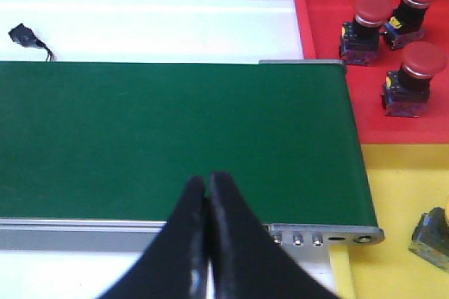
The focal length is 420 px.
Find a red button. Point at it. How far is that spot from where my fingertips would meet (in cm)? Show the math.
Where the fingertips would meet: pixel (215, 208), depth ≈ 11.7 cm
Red button: pixel (372, 7), depth ≈ 42.0 cm
Forward = object depth − fingertip depth = 42.0 − 11.7 = 30.3 cm
Right of the fingertips ≈ 16.3 cm
Down from the fingertips ≈ -11.5 cm
Straight-line distance = √(forward² + right² + down²) = √(30.3² + 16.3² + (-11.5)²) = 36.3 cm
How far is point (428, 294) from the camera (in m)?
0.331
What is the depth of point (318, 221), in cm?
30.0
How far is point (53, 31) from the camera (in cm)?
51.8
